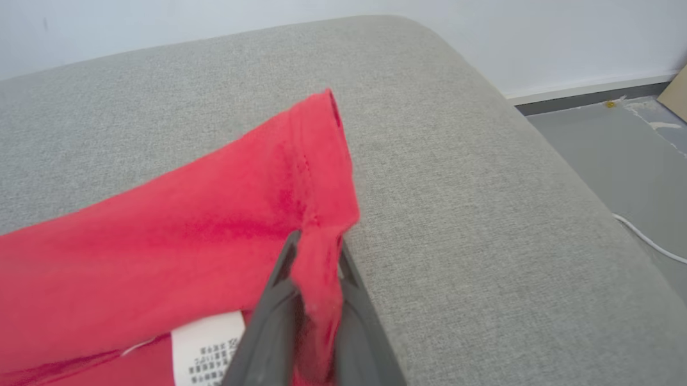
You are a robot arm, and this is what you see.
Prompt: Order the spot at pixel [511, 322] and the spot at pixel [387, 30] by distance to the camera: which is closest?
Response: the spot at pixel [511, 322]

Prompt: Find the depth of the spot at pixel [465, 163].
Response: about 21.2 cm

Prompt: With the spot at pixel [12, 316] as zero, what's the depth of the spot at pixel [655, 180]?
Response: about 50.3 cm

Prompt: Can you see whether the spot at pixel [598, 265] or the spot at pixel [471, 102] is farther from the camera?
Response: the spot at pixel [471, 102]

